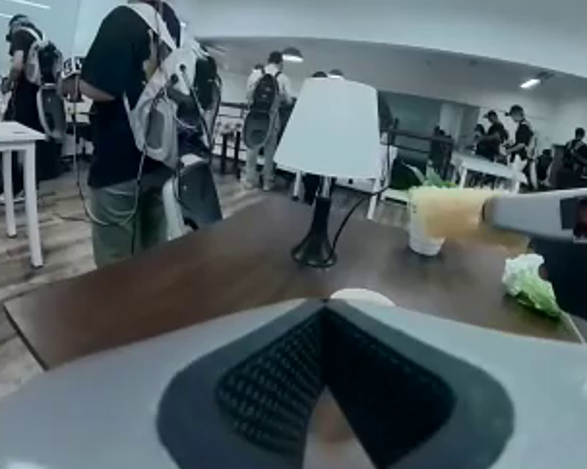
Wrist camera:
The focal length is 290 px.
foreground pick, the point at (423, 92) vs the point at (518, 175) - The point at (518, 175)
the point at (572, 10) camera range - 1.85 meters
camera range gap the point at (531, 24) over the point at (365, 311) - 2.06 meters
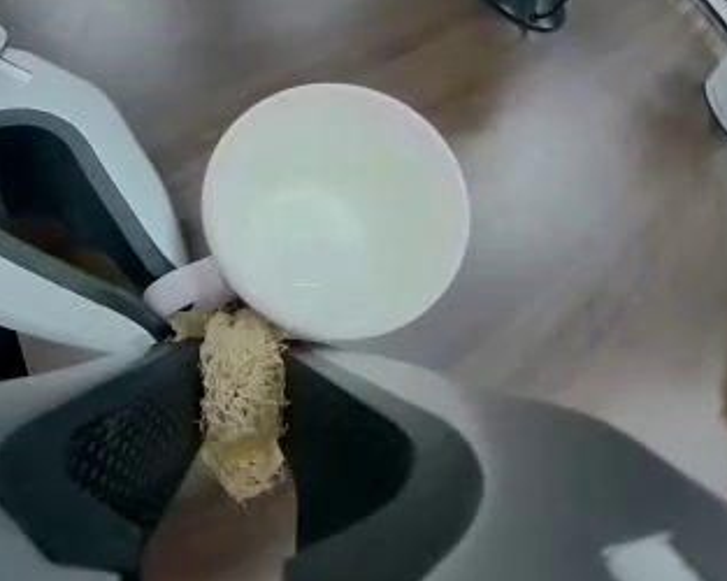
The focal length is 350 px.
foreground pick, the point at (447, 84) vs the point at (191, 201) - The point at (191, 201)
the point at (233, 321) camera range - 0.11 meters
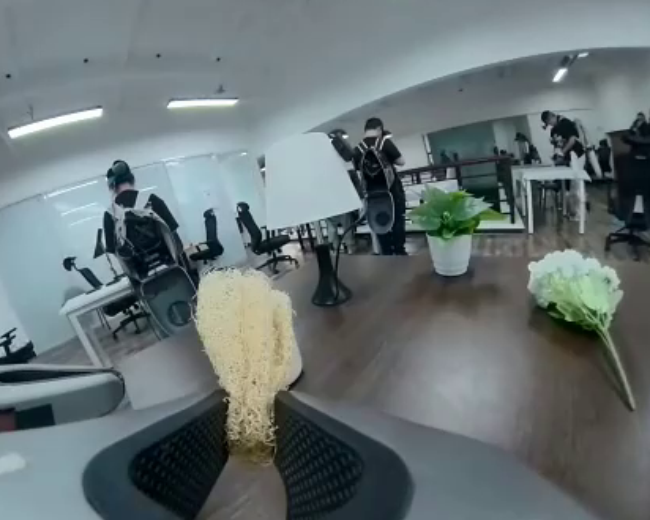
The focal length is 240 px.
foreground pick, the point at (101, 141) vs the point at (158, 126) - The point at (101, 141)
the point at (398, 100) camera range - 3.17 meters
